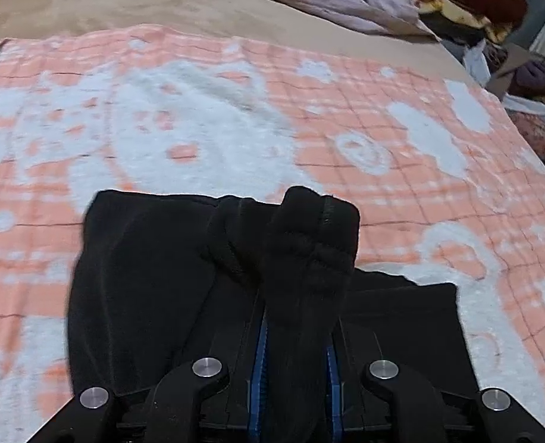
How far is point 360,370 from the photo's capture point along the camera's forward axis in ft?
0.247

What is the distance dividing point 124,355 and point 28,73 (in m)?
0.375

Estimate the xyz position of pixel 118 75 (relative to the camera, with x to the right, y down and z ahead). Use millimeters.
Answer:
(-176, -163, 364)

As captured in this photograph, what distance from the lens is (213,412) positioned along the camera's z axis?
2.54 inches

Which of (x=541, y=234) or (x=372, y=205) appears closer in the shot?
(x=372, y=205)

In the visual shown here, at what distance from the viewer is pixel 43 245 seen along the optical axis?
232mm

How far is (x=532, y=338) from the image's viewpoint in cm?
27.7

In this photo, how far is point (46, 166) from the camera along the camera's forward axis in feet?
0.897

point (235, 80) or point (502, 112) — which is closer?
point (235, 80)

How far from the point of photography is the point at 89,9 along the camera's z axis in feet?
1.547

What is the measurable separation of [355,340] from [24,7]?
714 mm

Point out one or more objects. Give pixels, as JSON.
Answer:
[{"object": "small black garment", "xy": [151, 283]}]

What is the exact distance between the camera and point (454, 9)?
1241 millimetres

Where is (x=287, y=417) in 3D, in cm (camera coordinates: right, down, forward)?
(0.3, 5.1, 8.6)

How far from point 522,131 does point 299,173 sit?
1.296m

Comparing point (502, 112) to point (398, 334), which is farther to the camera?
point (502, 112)

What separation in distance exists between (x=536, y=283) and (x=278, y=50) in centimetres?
45.3

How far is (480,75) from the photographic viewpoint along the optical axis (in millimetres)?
1205
